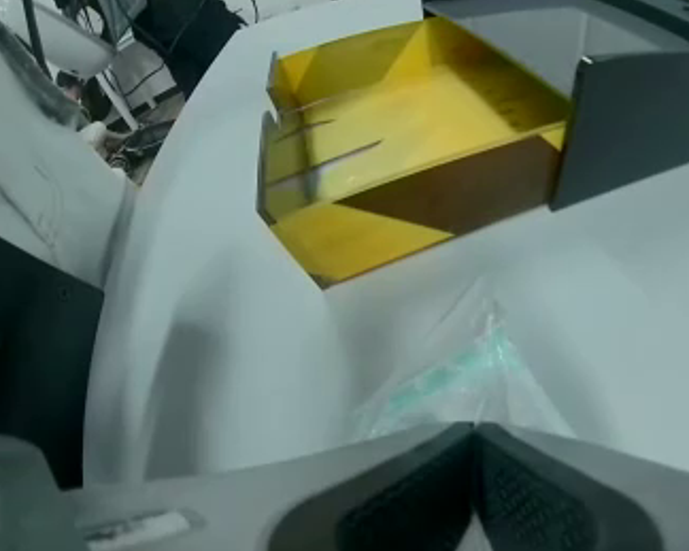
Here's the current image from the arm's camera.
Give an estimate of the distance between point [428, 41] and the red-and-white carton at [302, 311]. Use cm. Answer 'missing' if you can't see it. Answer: missing
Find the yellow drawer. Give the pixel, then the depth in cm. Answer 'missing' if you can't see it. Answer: [411, 118], 20.8cm
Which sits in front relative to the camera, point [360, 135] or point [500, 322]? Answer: point [500, 322]
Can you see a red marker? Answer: no
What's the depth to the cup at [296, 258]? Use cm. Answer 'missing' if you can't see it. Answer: missing
